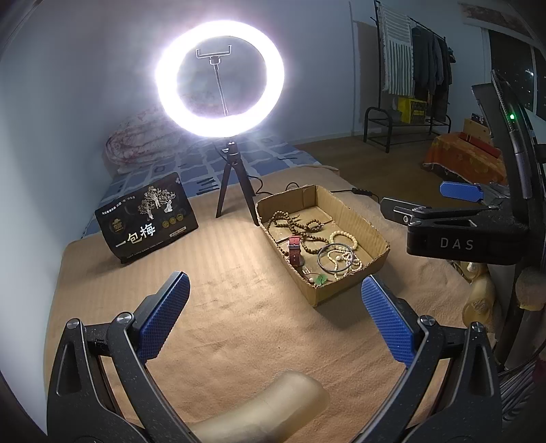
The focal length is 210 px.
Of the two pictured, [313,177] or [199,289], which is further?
[313,177]

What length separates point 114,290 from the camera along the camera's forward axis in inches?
13.99

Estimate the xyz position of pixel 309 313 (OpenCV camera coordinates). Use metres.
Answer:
(0.058, 0.161, 0.312)

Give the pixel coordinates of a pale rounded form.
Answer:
(273, 406)

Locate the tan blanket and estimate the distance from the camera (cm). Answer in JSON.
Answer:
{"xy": [239, 307], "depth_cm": 33.2}

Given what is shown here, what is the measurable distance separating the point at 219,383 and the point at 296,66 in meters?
2.039

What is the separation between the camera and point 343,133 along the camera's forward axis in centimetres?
206.3

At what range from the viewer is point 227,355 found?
261 millimetres

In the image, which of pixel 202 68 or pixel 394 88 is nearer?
pixel 202 68

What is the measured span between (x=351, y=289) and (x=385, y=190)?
1.072 metres

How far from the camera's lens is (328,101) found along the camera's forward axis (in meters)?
1.805

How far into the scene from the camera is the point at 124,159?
0.933 m

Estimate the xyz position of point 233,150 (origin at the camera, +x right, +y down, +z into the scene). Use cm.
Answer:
(-9.2, -14.7, 46.0)

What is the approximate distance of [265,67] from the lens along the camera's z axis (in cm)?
35.2

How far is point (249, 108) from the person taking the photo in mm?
405

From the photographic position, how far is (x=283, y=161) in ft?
2.721

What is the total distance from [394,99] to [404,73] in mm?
530

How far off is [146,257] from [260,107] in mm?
439

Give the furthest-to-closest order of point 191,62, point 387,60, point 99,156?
1. point 387,60
2. point 99,156
3. point 191,62
